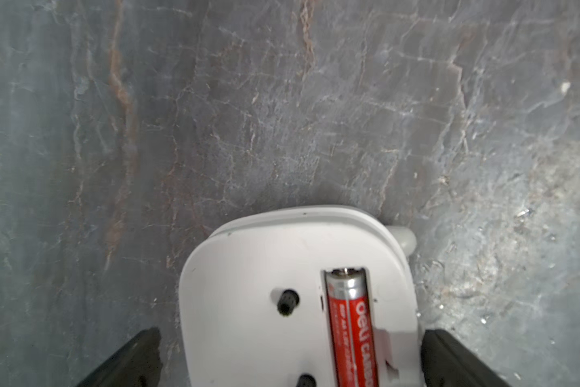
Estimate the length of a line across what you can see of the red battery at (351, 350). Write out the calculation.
Real span: about 1.4 cm
Edge pixels: (333, 352), (374, 348)
Span in the image = sqrt((374 - 333)^2 + (352 - 348)^2) = 41 px
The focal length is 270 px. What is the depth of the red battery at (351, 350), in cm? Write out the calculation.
Depth = focal length * real span / span in the image = 270 * 1.4 / 41 = 9.2 cm
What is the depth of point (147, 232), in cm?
15.4
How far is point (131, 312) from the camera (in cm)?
16.2
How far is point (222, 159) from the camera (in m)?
0.139
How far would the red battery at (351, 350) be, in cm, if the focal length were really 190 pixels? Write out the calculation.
Depth = focal length * real span / span in the image = 190 * 1.4 / 41 = 6.5 cm
